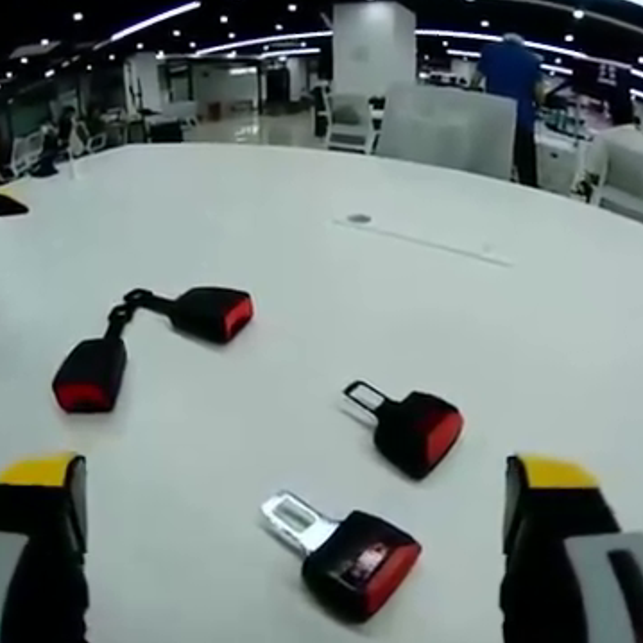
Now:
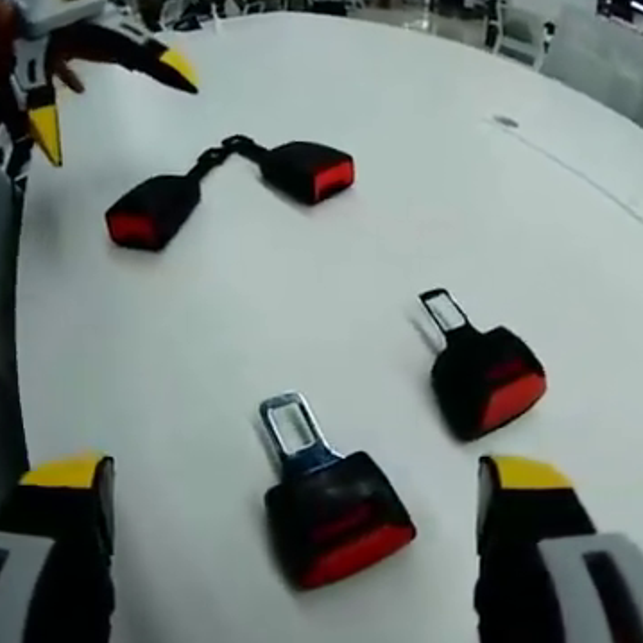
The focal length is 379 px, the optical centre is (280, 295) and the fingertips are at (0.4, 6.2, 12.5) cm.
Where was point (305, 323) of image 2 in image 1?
[261, 437]
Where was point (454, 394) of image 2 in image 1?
[397, 450]
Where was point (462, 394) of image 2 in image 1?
[404, 448]
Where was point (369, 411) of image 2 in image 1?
[340, 484]
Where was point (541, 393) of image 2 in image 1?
[461, 426]
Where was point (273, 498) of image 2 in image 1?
[306, 569]
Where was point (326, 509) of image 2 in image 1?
[354, 559]
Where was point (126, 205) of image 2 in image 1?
[68, 375]
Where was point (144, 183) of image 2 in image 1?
[73, 351]
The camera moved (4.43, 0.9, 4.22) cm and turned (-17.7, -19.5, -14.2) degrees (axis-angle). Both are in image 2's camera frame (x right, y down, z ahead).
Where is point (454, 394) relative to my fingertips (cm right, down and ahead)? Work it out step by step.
Same point in image 1: (397, 450)
Lens distortion: too large to triangulate
Depth by eye ≈ 15.8 cm
Right of the camera ≈ 8.0 cm
Down from the camera ≈ 4.6 cm
Offset = (right, down, depth) - fingertips = (8.0, 4.6, 15.8) - (0.4, 6.2, 12.5) = (7.6, -1.6, 3.3) cm
Is that point where the fingertips would close? no
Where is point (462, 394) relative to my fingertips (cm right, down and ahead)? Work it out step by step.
Same point in image 1: (404, 448)
Lens distortion: too large to triangulate
Depth by eye ≈ 15.3 cm
Right of the camera ≈ 8.2 cm
Down from the camera ≈ 4.5 cm
Offset = (right, down, depth) - fingertips = (8.2, 4.5, 15.3) - (0.4, 6.2, 12.5) = (7.8, -1.7, 2.8) cm
Is that point where the fingertips would close? no
